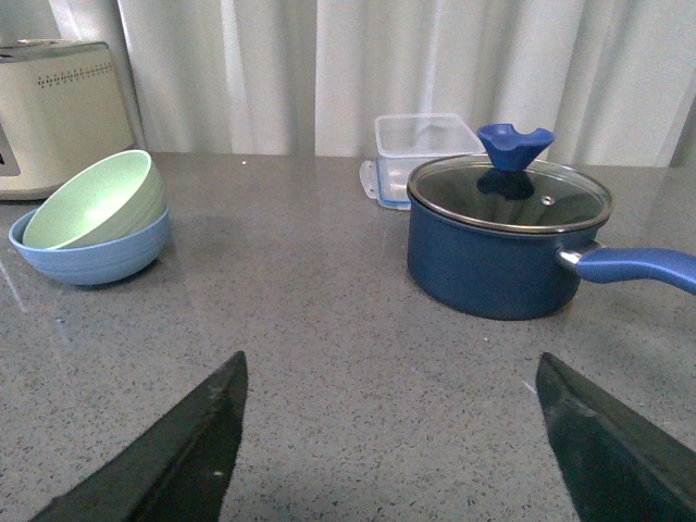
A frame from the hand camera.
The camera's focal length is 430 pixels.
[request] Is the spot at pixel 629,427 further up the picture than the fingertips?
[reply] no
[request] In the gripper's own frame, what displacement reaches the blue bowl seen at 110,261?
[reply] left: 21.4 cm, down: 11.3 cm, forward: 24.7 cm
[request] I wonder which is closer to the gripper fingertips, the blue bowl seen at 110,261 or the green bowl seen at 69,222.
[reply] the blue bowl
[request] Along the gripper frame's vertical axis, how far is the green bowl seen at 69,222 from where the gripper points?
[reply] down: 10.9 cm
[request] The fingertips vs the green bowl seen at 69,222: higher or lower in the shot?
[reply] lower
